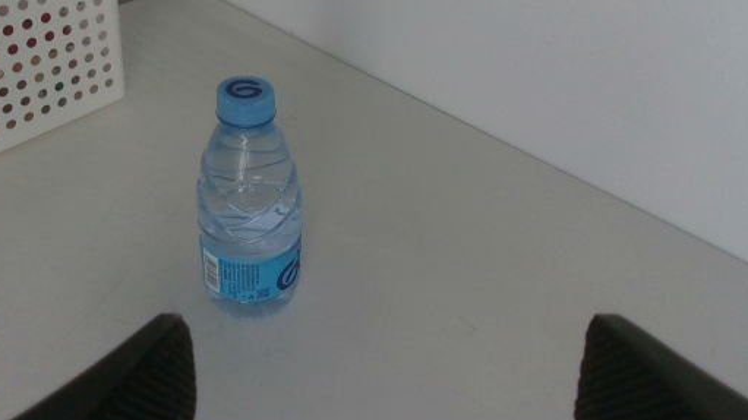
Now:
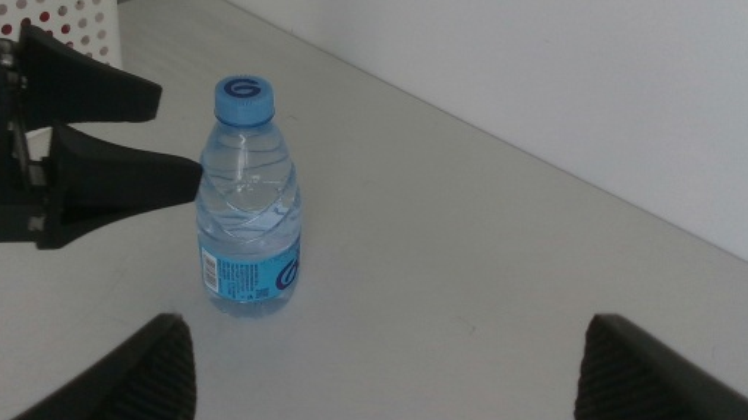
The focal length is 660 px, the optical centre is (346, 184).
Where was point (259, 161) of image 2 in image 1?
[261, 162]
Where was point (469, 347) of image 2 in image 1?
[469, 347]
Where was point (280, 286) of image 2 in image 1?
[281, 286]
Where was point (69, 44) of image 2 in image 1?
[70, 45]
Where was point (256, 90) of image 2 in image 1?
[258, 91]
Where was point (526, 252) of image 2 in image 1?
[526, 253]
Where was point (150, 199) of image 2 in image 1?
moved
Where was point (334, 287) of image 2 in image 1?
[335, 288]
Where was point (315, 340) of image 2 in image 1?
[316, 340]
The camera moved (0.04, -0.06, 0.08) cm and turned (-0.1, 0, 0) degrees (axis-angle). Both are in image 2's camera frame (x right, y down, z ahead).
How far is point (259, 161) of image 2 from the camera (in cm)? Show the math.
Match in image 1: (261, 162)
Lens distortion: small
Without the rotation = (261, 162) rotated by (0.1, 0, 0) degrees = (261, 161)
Disparity in x = 261 − 259 = 2 px, too small to triangulate
Depth by eye ≈ 35.8 cm
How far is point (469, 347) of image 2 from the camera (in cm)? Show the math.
Match in image 1: (469, 347)
Lens distortion: small
Without the rotation = (469, 347) rotated by (0.1, 0, 0) degrees = (469, 346)
Disparity in y = 346 − 347 = -1 px, too small to triangulate
Depth by eye ≈ 43.3 cm
